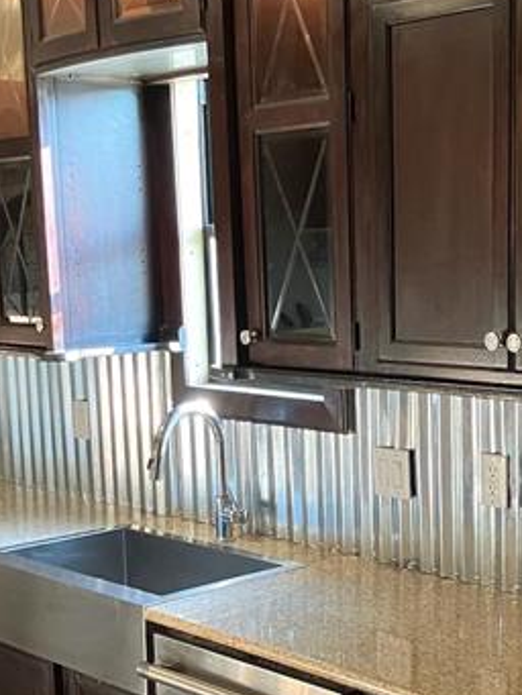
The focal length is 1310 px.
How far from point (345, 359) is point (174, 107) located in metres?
1.21

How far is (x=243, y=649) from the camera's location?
2.62 m

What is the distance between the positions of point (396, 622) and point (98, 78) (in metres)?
1.72

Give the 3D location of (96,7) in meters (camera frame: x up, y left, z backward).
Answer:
(0.81, 0.39, -3.22)

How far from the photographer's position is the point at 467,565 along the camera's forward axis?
2.89 metres

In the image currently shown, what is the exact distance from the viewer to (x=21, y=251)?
3.81 metres

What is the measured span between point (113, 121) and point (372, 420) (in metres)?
1.15

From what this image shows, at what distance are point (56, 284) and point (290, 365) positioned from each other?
36.5 inches

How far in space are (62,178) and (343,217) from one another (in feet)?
3.64

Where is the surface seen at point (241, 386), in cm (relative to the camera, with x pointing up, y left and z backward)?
(-10, 5, -344)

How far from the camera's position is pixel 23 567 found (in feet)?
10.9

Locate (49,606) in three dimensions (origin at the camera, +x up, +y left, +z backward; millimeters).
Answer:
(-636, 519, -3200)

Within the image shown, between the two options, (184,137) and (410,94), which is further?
(184,137)

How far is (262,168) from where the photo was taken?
9.43 feet

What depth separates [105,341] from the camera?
3615 mm

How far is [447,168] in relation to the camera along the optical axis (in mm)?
2491

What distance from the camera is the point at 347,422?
10.3 feet

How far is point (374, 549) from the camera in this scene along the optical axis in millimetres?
3122

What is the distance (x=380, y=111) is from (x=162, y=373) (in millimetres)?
1373

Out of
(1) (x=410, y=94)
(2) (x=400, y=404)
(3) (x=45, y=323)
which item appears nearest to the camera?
(1) (x=410, y=94)

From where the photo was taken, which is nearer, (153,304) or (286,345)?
(286,345)

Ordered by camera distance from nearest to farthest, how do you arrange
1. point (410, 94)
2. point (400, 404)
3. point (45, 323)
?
point (410, 94), point (400, 404), point (45, 323)

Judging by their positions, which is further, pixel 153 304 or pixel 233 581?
pixel 153 304
